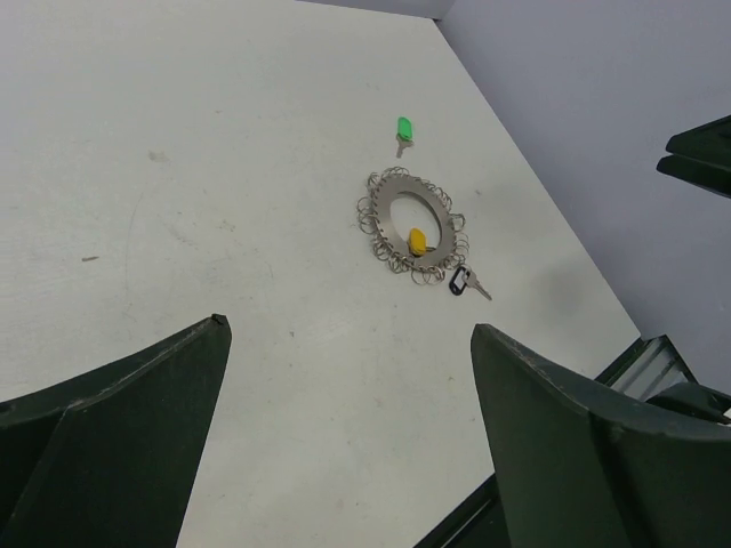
* **d_depth(the spot at pixel (605, 338), the spot at pixel (255, 309)):** 25.8 cm.
* **nearer item, the spot at pixel (115, 454) vs the spot at pixel (531, 233):** The spot at pixel (115, 454).
* **the spot at pixel (627, 317) distance to camera:** 73.9 cm.
